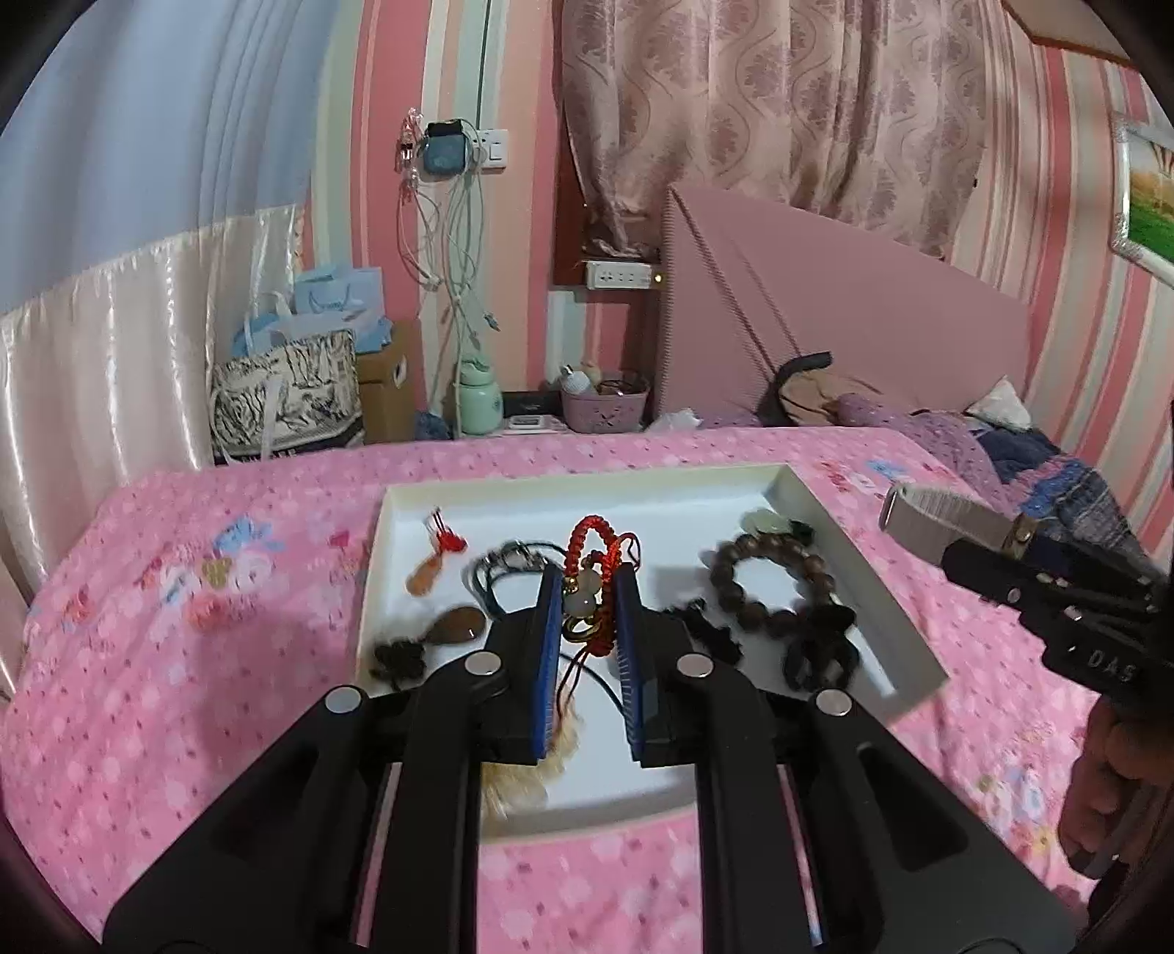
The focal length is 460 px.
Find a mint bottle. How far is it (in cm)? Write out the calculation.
Pixel: (478, 397)
Edges: (456, 396), (500, 394)
Span in pixels = sqrt((500 - 456)^2 + (396 - 394)^2) = 44 px
Real span: about 9.8 cm
Depth = focal length * real span / span in pixels = 460 * 9.8 / 44 = 102.5 cm
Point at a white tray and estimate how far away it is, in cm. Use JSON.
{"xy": [675, 539], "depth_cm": 33.5}
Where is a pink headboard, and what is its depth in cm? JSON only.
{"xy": [844, 316], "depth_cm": 102.8}
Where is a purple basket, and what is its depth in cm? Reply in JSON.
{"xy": [606, 408], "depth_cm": 101.8}
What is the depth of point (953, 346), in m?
1.18
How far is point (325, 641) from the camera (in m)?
0.23
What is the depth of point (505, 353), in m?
1.01
